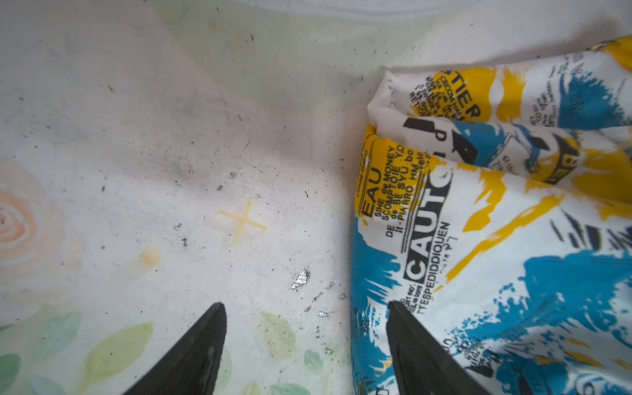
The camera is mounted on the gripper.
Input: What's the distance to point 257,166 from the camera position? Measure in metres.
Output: 0.147 m
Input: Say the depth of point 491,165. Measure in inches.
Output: 4.8 in
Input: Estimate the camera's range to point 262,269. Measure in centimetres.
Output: 15.9 cm
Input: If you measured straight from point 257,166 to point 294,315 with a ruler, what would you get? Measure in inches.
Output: 4.3 in
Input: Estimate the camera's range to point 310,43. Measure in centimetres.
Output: 14.0 cm
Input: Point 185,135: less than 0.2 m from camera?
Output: yes
